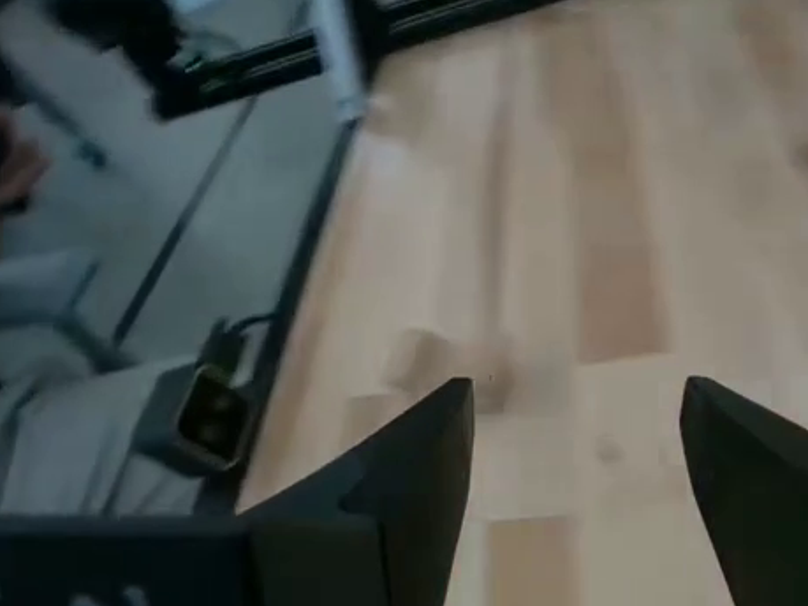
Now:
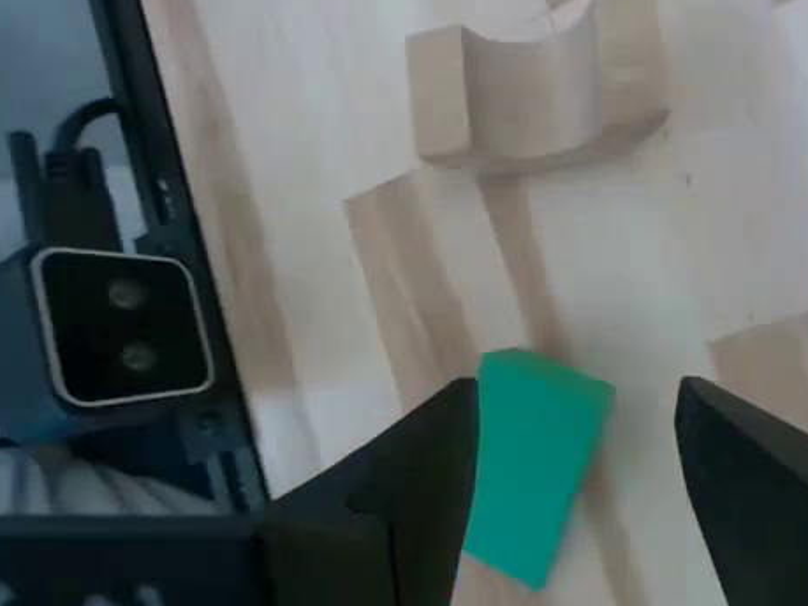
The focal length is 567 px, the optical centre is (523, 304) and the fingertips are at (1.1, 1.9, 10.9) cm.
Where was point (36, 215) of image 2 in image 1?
[210, 353]
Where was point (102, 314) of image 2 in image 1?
[208, 406]
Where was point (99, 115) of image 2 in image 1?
[261, 320]
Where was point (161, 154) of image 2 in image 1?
[275, 347]
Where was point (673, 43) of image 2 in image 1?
[526, 368]
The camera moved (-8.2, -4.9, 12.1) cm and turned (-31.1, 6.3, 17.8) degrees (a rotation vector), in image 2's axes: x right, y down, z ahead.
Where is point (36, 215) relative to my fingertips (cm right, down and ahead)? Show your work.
In image 1: (210, 353)
Lens distortion: too large to triangulate
Depth by eye ≈ 14.0 cm
Right of the camera ≈ -12.3 cm
Down from the camera ≈ -2.2 cm
Offset = (right, down, depth) − fingertips = (-12.3, -2.2, 14.0) − (1.1, 1.9, 10.9) = (-13.4, -4.1, 3.1) cm
Would closing now pinch that exact spot? no
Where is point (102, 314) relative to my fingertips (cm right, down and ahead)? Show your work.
In image 1: (208, 406)
Lens distortion: small
Corrected for the turn = (208, 406) rotated by (31.1, -6.3, -17.8) degrees = (120, 202)
Shift in y = 202 − 314 = -112 px
Pixels from centre = 202 − 304 = -102 px
Depth = (focal length × move down − pixels from centre × move ahead) / shift = (567 × (-4.9) − (-102) × 12.1) / (-112) = (-2778.3 − (-1234.2)) / (-112) = -1544.1 / (-112) = 13.8 cm
Right of the camera ≈ -10.4 cm
Down from the camera ≈ 0.2 cm
Offset = (right, down, depth) − fingertips = (-10.4, 0.2, 13.8) − (1.1, 1.9, 10.9) = (-11.5, -1.7, 2.9) cm
Would closing now pinch that exact spot? no
